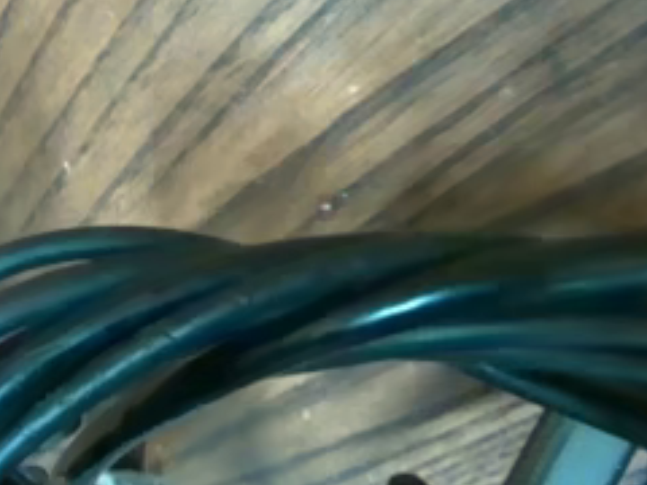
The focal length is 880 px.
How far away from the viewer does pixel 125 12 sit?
0.122m

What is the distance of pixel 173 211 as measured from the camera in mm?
135

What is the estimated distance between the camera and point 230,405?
0.491 feet

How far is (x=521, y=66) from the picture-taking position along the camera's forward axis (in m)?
0.103

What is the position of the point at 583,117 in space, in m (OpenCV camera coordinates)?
(0.029, -0.014, 0.103)

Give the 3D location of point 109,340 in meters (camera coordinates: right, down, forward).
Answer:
(-0.022, 0.010, 0.089)

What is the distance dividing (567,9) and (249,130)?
1.80 inches

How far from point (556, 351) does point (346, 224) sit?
4.1cm

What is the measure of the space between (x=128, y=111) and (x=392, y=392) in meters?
0.058

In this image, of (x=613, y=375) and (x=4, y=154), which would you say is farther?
(x=4, y=154)

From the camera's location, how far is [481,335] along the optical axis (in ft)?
0.289

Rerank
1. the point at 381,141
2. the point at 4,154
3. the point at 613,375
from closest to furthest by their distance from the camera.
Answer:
the point at 613,375, the point at 381,141, the point at 4,154

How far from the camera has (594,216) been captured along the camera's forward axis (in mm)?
108

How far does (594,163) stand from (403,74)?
0.025m

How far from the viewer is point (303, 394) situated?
14.1 cm

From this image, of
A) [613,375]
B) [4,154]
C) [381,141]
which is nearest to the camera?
[613,375]

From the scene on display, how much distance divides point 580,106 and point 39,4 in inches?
3.13

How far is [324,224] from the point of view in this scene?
0.408ft

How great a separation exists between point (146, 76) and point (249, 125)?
0.018 m

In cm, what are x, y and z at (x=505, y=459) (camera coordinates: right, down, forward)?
(2.5, 3.1, 13.0)

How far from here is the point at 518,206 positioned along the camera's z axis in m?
0.111

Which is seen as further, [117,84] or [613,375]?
[117,84]
